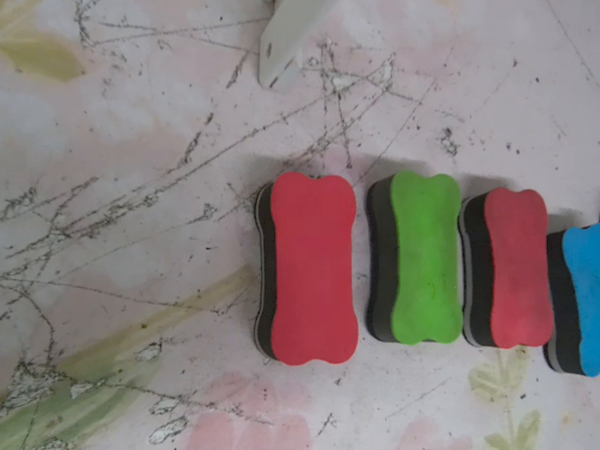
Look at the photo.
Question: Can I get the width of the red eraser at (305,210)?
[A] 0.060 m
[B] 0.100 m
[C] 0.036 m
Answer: C

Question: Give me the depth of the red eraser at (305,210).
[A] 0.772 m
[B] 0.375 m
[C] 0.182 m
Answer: C

